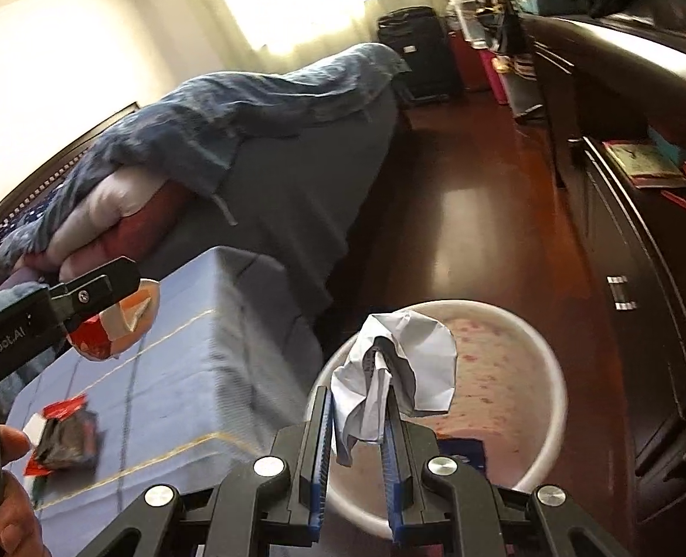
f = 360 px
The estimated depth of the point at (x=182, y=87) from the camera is 59.0cm.
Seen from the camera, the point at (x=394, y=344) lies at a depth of 11.8cm.
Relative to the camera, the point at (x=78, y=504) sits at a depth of 21.2cm.
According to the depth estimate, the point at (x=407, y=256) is 115.5cm from the camera.
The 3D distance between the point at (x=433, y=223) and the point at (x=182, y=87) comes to 93.2cm.
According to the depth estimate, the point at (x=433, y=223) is 124.1cm from the camera.
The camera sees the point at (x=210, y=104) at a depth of 58.6cm.
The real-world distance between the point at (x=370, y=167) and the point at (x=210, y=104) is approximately 77.8cm.
